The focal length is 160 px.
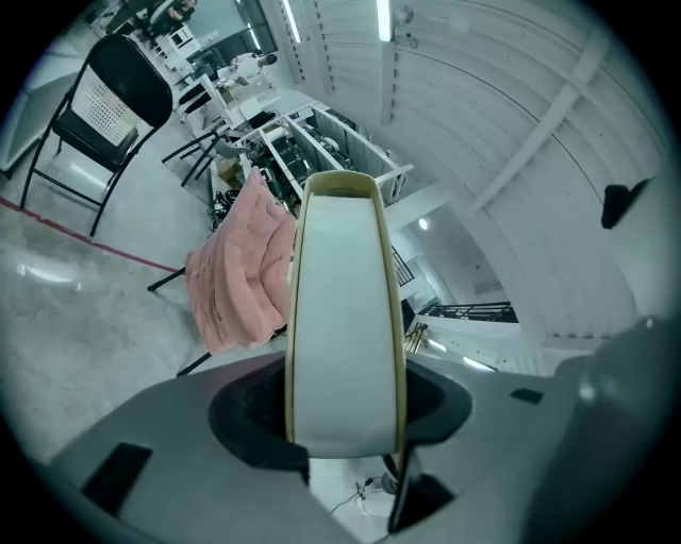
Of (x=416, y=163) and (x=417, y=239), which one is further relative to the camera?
(x=417, y=239)

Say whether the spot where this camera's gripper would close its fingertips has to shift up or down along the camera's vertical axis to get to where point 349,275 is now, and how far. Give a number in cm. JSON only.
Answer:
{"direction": "up", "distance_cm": 5.2}

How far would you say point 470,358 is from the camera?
3136 millimetres

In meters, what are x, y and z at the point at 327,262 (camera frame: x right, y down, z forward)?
(-0.008, -0.006, 0.095)

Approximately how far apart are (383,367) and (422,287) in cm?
700.6

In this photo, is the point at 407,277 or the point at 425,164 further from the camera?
the point at 407,277

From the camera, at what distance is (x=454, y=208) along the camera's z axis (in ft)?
5.786

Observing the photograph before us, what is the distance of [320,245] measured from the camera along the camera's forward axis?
98 millimetres

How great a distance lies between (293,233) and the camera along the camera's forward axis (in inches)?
44.53

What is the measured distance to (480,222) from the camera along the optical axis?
5.118 feet

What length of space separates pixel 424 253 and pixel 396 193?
204.92 inches

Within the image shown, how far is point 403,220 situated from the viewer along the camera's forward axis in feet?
5.680

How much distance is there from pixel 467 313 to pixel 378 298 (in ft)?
18.159

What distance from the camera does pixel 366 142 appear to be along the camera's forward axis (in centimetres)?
139.1

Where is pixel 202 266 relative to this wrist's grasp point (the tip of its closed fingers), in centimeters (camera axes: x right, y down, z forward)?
(-60.8, -8.2, 46.8)

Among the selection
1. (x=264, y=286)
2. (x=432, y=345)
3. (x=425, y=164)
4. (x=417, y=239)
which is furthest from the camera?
(x=417, y=239)

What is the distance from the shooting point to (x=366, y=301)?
87 mm

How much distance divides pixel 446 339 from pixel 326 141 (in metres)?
5.764

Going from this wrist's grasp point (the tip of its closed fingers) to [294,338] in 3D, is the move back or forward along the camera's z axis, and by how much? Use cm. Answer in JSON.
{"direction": "back", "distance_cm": 3.4}

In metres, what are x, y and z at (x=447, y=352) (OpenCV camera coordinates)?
(3.230, 2.404, 4.014)

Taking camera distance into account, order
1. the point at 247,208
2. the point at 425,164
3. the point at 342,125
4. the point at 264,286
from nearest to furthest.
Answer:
the point at 247,208
the point at 264,286
the point at 342,125
the point at 425,164

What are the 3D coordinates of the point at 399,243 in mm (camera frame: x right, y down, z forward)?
(2522, -1223, 6511)

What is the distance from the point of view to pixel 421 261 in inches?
244.36

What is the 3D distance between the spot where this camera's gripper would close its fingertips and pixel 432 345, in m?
5.790

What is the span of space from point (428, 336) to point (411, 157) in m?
5.087

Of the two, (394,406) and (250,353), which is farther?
(250,353)

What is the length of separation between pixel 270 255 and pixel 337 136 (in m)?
1.891
